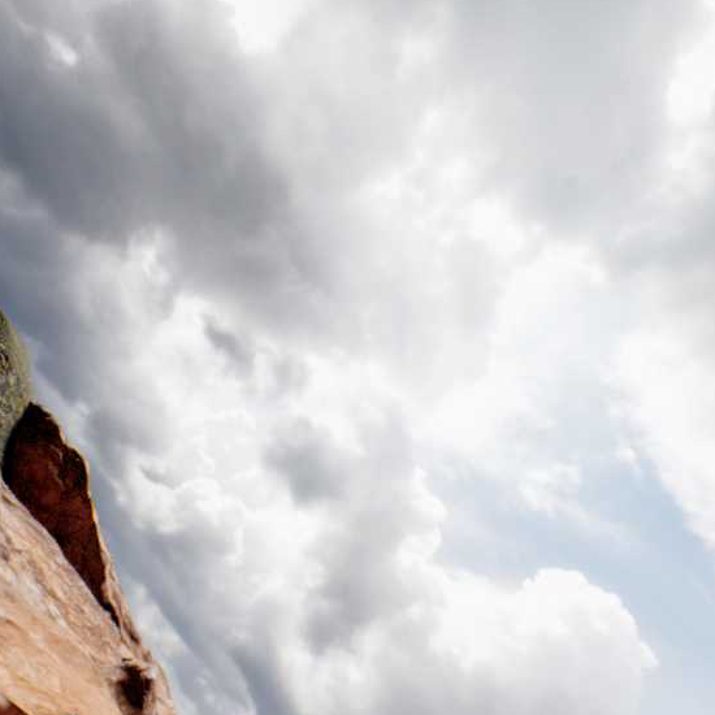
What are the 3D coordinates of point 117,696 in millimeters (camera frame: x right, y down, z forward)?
(-13171, 18697, 23547)

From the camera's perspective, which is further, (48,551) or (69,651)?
(48,551)

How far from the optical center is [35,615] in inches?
557

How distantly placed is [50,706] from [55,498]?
46.9 m

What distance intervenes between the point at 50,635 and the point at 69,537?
4237cm

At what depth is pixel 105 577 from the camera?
50065 mm

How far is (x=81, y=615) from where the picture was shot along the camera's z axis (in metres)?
30.7

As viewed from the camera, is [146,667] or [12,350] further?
[12,350]

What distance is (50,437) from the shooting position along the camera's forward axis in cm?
5128

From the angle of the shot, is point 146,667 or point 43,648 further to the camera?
point 146,667

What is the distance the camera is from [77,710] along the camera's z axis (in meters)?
10.5

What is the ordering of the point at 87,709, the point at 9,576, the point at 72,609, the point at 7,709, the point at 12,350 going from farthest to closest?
the point at 12,350 > the point at 72,609 > the point at 9,576 > the point at 87,709 > the point at 7,709

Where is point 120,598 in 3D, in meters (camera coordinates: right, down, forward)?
(-29.03, 29.67, 52.39)

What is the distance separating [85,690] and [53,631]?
2.75 m

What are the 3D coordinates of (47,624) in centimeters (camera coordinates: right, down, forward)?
(-1017, 880, 1412)

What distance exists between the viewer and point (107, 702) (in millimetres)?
13043

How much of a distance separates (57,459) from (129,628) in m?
23.0

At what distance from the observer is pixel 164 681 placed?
56.9 metres

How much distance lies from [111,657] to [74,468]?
27596 millimetres

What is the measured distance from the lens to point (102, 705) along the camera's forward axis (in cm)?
1239

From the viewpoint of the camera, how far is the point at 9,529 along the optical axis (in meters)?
30.1

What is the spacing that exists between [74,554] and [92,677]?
4227 centimetres

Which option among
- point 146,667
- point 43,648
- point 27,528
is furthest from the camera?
point 27,528
